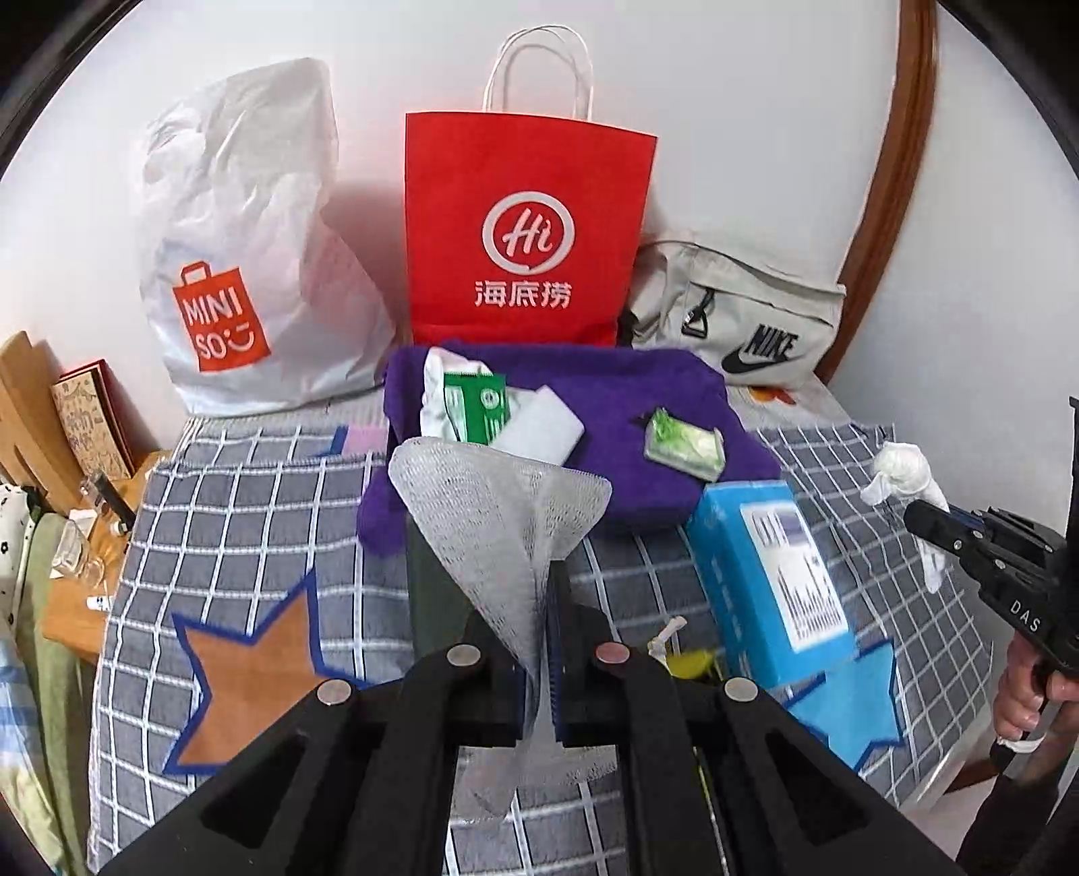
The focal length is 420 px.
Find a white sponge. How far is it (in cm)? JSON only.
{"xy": [543, 428], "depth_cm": 31.7}
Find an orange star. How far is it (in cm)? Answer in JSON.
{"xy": [252, 674], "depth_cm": 20.3}
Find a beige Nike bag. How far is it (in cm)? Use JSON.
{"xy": [742, 323], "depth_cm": 42.6}
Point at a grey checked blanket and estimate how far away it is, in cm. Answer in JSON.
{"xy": [256, 498], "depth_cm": 29.5}
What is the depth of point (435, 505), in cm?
9.0
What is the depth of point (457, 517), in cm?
9.0
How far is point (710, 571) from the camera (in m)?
0.287
